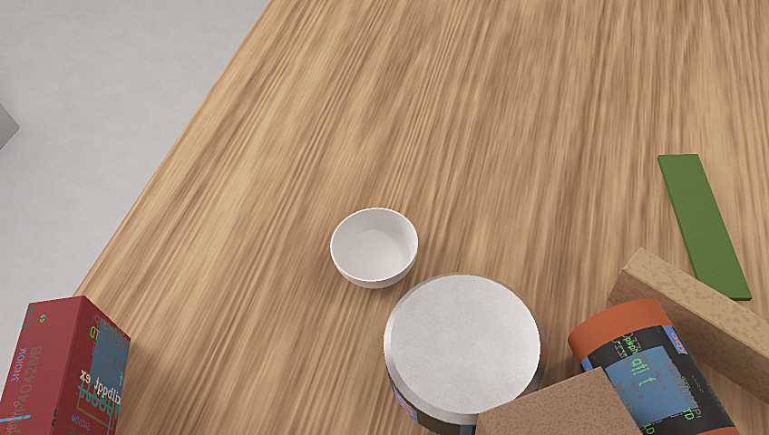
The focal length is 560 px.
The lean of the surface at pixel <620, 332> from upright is 69°.
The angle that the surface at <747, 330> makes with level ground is 0°.
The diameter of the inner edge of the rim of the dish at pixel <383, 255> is 2 inches.
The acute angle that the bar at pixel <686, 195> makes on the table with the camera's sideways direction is 87°.
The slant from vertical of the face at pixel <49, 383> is 90°.
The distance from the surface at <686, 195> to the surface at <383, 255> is 8 inches.
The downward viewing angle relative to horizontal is 54°.
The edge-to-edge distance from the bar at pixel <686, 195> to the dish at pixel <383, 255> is 7 inches.
